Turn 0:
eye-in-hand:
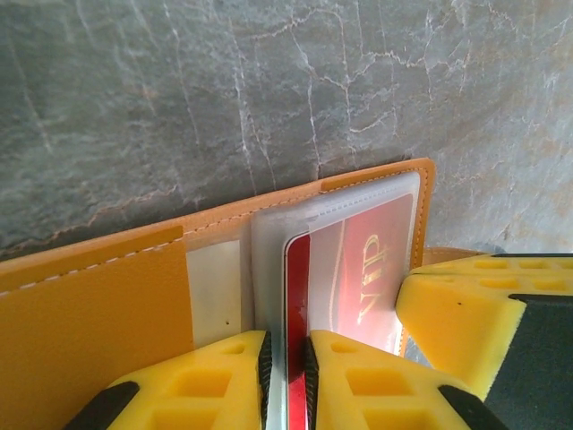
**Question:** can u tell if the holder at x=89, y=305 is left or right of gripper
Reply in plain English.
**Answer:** Aligning the TCP with the holder at x=89, y=305 requires a shift to the left.

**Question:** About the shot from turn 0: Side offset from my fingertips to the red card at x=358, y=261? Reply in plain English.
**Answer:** The side-to-side move that centers the gripper on the red card at x=358, y=261 is 2.1 centimetres to the right.

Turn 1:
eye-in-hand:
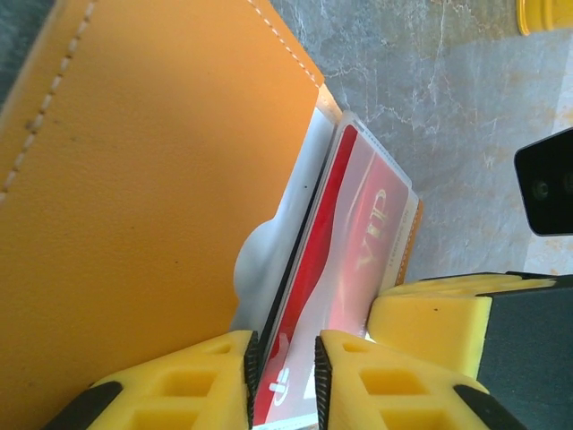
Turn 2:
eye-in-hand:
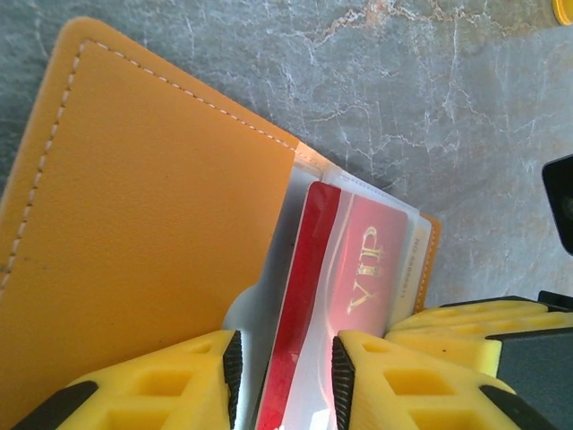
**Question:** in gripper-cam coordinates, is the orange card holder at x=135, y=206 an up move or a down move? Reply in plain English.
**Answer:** To point straight at the orange card holder at x=135, y=206, the robot's hand shifts in its camera picture up.

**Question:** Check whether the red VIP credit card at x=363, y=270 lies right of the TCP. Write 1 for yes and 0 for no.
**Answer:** 1

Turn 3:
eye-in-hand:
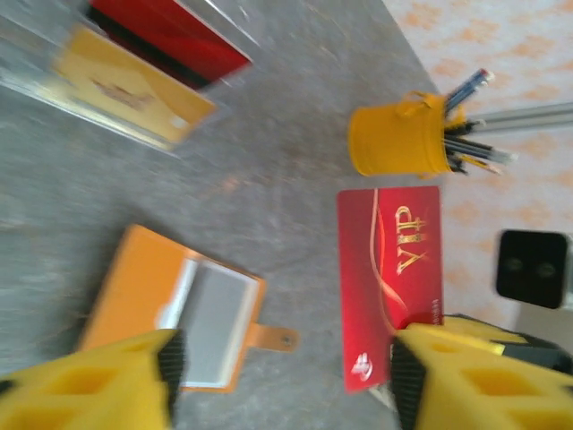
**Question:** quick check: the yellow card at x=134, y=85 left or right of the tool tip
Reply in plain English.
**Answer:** From the hand's current position, the yellow card at x=134, y=85 is to the left.

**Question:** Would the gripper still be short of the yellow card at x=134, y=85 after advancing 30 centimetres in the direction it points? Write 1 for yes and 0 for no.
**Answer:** 0

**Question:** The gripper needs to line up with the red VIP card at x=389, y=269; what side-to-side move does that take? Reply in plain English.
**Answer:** To line the gripper up with the red VIP card at x=389, y=269, it needs to move 4.4 centimetres to the right.

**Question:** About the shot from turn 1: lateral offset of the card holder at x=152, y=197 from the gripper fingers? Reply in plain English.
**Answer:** To line the gripper up with the card holder at x=152, y=197, it needs to move 2.6 centimetres to the left.

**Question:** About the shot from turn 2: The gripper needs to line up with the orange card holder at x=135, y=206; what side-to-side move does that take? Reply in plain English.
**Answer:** Seen from the wrist camera, the orange card holder at x=135, y=206 is offset from the fingertips by 3.1 centimetres to the left.

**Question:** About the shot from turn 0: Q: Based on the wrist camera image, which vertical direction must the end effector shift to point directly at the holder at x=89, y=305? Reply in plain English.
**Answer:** In the wrist camera image, pointing straight at the holder at x=89, y=305 requires the gripper to move up.

